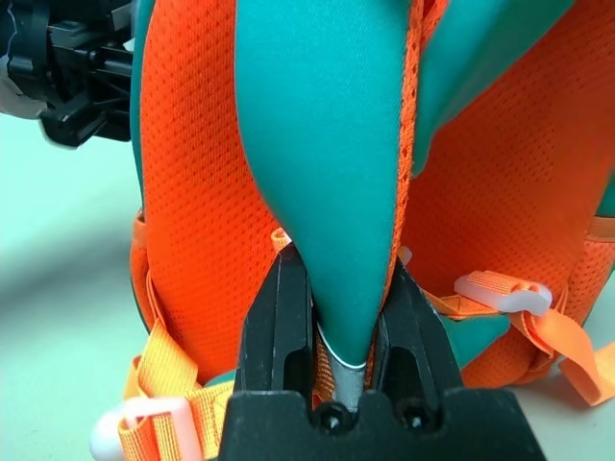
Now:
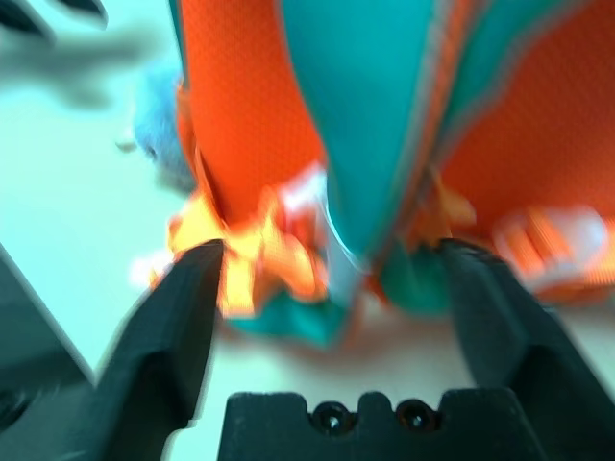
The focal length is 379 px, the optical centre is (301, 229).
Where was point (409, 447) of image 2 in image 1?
on the gripper
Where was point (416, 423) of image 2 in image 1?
on the gripper
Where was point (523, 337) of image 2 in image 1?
on the gripper
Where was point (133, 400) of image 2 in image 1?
on the gripper
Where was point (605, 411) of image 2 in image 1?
on the gripper
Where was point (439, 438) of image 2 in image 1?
on the gripper
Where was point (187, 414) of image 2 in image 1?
on the gripper
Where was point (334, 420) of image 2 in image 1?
on the gripper
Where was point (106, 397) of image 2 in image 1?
on the gripper
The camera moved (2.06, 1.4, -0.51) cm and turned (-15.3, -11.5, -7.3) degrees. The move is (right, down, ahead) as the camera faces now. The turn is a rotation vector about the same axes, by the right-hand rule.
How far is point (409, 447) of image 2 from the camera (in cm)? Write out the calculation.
Match in image 1: it moves with the camera, so can't triangulate
Depth by eye ≈ 5.7 cm
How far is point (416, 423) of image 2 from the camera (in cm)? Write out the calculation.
Match in image 1: it moves with the camera, so can't triangulate
Depth by eye ≈ 6.4 cm
